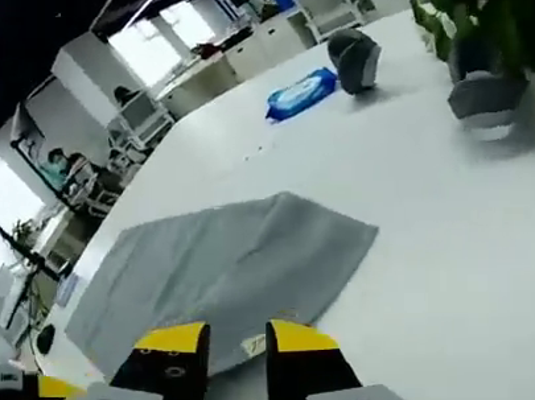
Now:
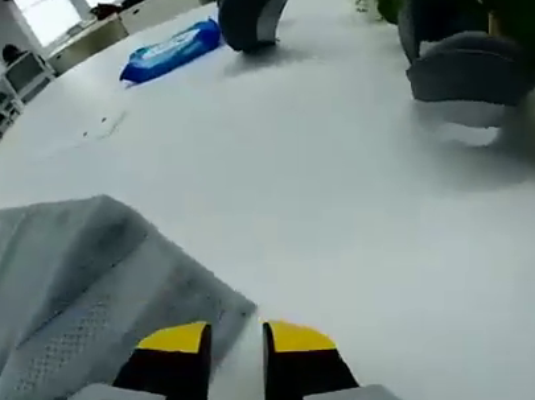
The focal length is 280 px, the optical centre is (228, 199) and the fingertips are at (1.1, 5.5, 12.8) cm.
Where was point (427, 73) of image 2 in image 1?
[459, 99]
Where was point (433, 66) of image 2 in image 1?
[461, 94]
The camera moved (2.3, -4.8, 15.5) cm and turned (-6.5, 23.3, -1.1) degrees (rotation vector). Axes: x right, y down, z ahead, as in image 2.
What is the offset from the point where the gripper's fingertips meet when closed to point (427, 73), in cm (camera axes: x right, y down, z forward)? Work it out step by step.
In image 1: (459, 99)
Lens distortion: too large to triangulate
Estimated depth ≈ 14.8 cm
Right of the camera ≈ 14.3 cm
Down from the camera ≈ -9.1 cm
From the fingertips = (right, down, depth) - fingertips = (14.3, -9.1, 14.8) - (1.1, 5.5, 12.8) = (13.2, -14.6, 2.0) cm
If I closed now, would that point be between the fingertips? no
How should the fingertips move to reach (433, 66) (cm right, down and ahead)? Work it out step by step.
In image 1: (461, 94)
Lens distortion: too large to triangulate
Estimated depth ≈ 13.7 cm
Right of the camera ≈ 14.1 cm
Down from the camera ≈ -9.1 cm
From the fingertips = (right, down, depth) - fingertips = (14.1, -9.1, 13.7) - (1.1, 5.5, 12.8) = (13.0, -14.6, 0.9) cm
If I closed now, would that point be between the fingertips? no
